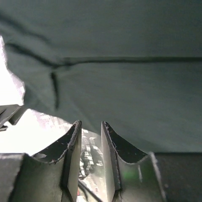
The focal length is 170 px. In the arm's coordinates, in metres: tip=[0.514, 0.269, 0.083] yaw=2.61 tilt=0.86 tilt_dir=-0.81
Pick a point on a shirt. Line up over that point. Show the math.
Shirt: pixel (125, 75)
Going straight down, the gripper lands at: (136, 94)
Error right in the image ≈ -0.017 m
Error up in the image ≈ 0.018 m
Image right, in the arm's axes = (cos(yaw), sin(yaw)) = (cos(2.61), sin(2.61)) = (-0.862, 0.507)
Image up, in the arm's axes = (-sin(yaw), cos(yaw)) = (-0.507, -0.862)
Move = error right · image right + error up · image up = -0.017 · (-0.862, 0.507) + 0.018 · (-0.507, -0.862) = (0.006, -0.024) m
Goal = tip + move = (0.514, 0.269) + (0.006, -0.024) = (0.520, 0.245) m
Length of the move = √(0.006² + (-0.024)²) = 0.025 m
Lined up to begin with (within 0.02 m)? 0.025 ≥ 0.02, so no
